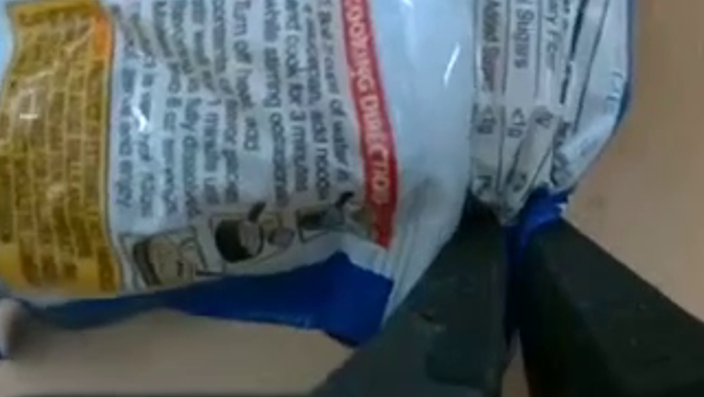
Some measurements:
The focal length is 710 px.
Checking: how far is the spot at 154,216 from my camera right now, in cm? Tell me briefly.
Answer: In this image, the depth of the spot at 154,216 is roughly 9.4 centimeters.
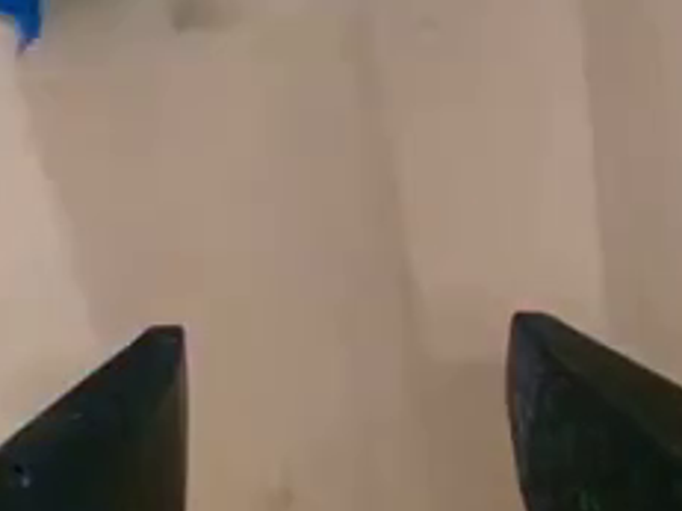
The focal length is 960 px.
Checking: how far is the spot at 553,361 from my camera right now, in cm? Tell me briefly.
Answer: In this image, the depth of the spot at 553,361 is roughly 9.4 centimeters.
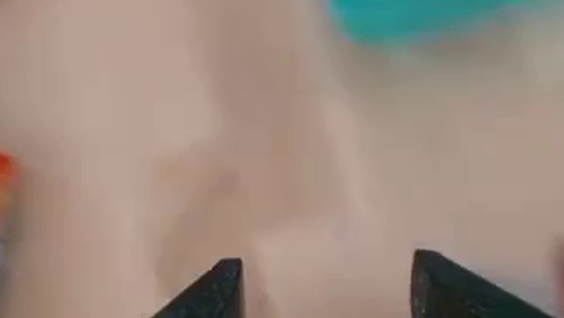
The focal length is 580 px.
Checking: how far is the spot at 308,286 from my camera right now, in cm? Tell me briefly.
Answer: In this image, the depth of the spot at 308,286 is roughly 25.4 centimeters.
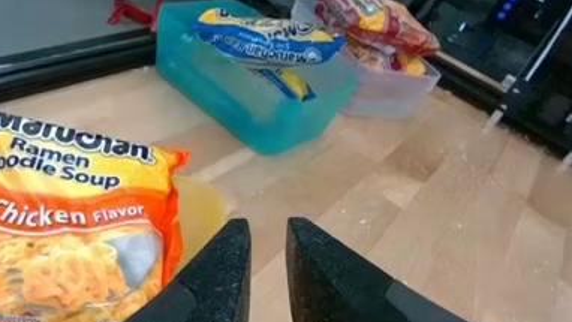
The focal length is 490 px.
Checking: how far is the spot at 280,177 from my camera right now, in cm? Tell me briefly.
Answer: In this image, the depth of the spot at 280,177 is roughly 42.8 centimeters.
